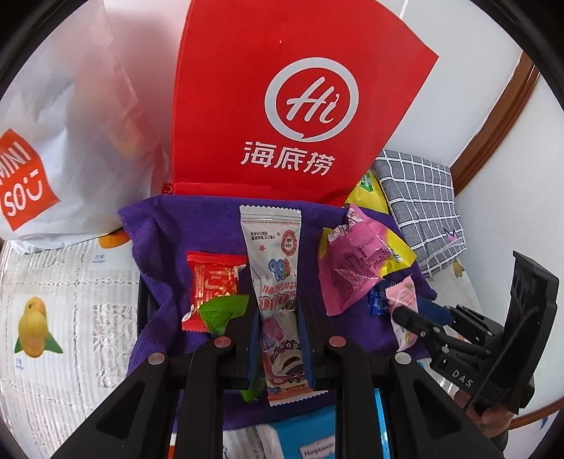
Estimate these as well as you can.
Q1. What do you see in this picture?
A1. Black grippers are among colourful packets on a purple lining, with a big red bag behind them and a patterned white cloth beneath.

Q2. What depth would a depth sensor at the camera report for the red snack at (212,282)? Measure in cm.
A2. The red snack at (212,282) sits about 17.5 cm away.

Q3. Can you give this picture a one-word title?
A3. Packets

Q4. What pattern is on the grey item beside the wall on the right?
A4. It has a grid of dark checked lines.

